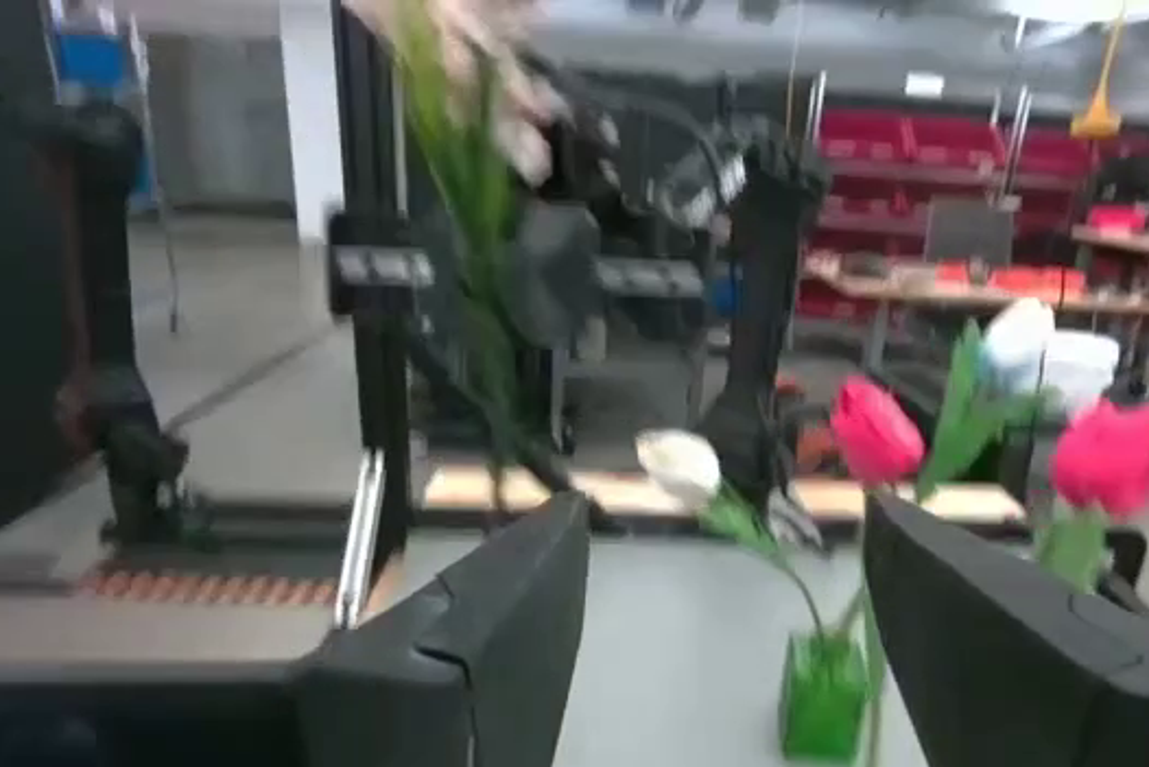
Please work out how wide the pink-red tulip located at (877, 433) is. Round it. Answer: ~1 inch
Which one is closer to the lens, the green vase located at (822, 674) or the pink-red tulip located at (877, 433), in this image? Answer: the pink-red tulip
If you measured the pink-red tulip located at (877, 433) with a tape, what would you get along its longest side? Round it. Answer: ~2 inches
